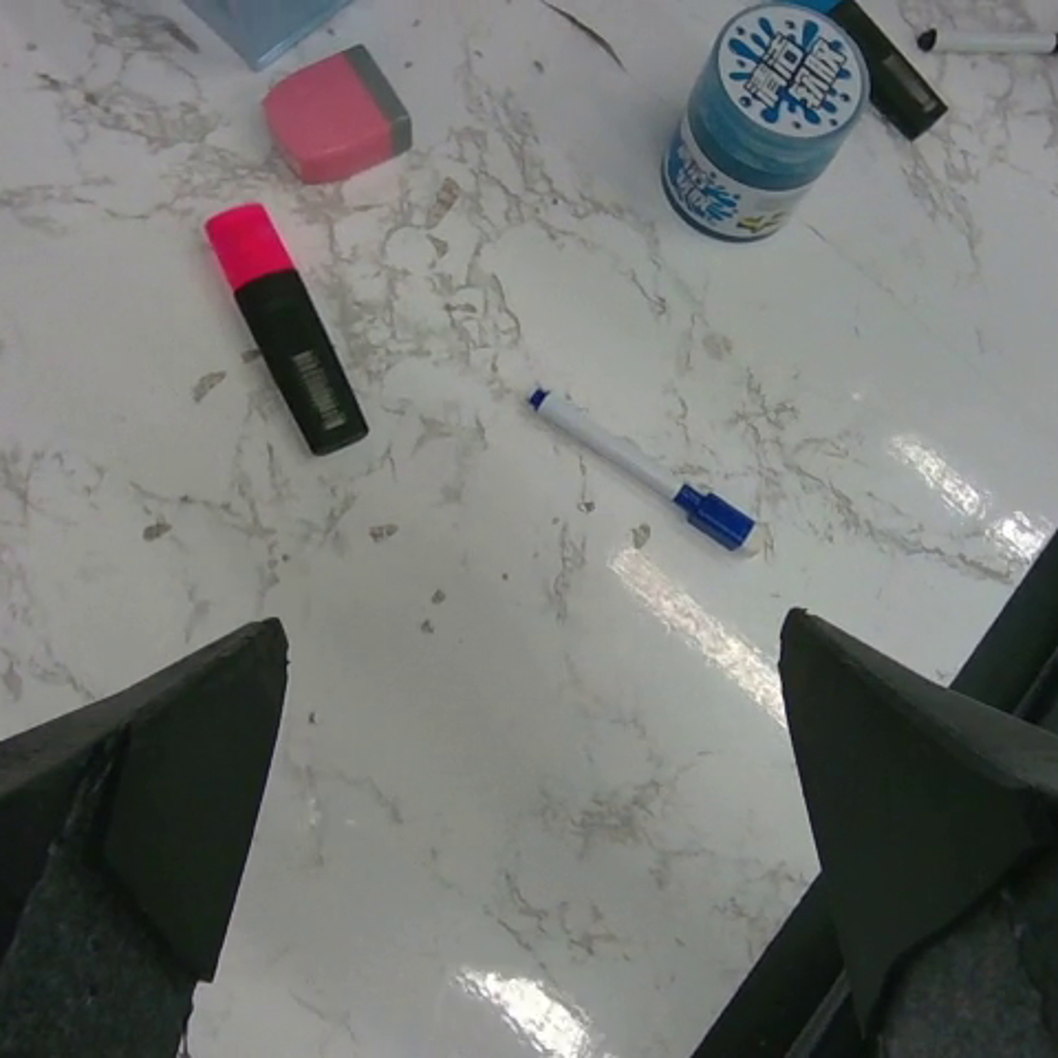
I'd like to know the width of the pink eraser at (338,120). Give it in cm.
5.2 centimetres, roughly.

